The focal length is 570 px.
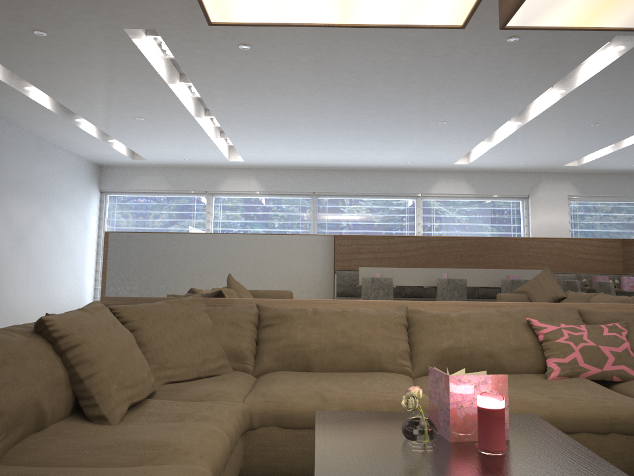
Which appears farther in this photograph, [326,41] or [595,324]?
[326,41]

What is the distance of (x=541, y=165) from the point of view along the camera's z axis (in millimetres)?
8842

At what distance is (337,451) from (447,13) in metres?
1.80

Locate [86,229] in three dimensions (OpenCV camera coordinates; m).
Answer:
(-3.60, -0.13, 8.94)

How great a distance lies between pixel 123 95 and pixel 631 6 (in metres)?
4.56

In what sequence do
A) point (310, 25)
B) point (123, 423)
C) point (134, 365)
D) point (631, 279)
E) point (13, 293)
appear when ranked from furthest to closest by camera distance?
point (13, 293), point (631, 279), point (310, 25), point (134, 365), point (123, 423)

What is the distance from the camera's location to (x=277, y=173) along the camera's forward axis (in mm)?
9408

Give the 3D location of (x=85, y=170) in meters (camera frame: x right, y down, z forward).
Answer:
(-3.59, -1.05, 8.81)

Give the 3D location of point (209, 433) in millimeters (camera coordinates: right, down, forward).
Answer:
(-288, 523, 1580)

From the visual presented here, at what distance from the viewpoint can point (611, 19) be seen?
7.77 ft

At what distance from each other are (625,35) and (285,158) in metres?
5.12

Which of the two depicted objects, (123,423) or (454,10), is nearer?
(123,423)

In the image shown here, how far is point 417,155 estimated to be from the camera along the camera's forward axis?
8.19m

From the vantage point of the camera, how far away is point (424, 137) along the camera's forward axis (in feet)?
23.2

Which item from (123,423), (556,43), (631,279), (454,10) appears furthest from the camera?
(556,43)

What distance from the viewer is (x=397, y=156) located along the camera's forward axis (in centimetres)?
830

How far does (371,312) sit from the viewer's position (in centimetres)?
261

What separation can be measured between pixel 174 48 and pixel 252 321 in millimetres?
2609

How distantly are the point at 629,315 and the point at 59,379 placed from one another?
7.64 ft

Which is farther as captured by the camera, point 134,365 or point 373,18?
point 373,18

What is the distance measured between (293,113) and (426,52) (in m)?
2.09

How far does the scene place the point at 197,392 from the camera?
2.07 meters

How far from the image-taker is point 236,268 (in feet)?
9.39
